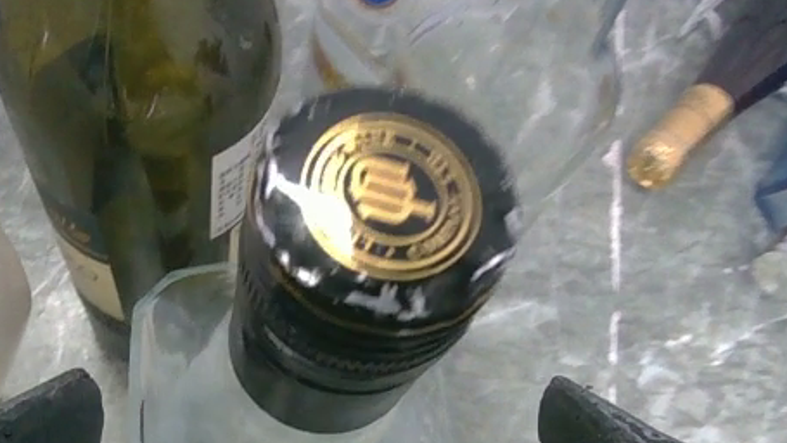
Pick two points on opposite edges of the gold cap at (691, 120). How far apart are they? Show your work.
Actual size ≈ 7.1 cm
Edges: (635, 180), (722, 88)
Size in pixels = √((722 − 635)² + (180 − 88)²) = 127 px
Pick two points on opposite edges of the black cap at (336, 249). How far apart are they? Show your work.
Actual size ≈ 2.6 cm
Edges: (247, 205), (471, 317)
Size in pixels = √((471 − 247)² + (317 − 205)²) = 250 px
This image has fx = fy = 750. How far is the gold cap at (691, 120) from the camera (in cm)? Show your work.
Depth = focal length × actual size / size in pixels = 750 × 7.1 / 127 = 41.9 cm
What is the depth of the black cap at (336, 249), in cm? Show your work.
Depth = focal length × actual size / size in pixels = 750 × 2.6 / 250 = 7.8 cm
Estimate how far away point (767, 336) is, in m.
0.411
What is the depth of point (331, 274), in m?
0.073
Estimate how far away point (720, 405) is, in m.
0.389
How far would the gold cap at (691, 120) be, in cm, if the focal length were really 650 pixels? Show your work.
Depth = focal length × actual size / size in pixels = 650 × 7.1 / 127 = 36.3 cm
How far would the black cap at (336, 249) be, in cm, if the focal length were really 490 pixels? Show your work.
Depth = focal length × actual size / size in pixels = 490 × 2.6 / 250 = 5.1 cm
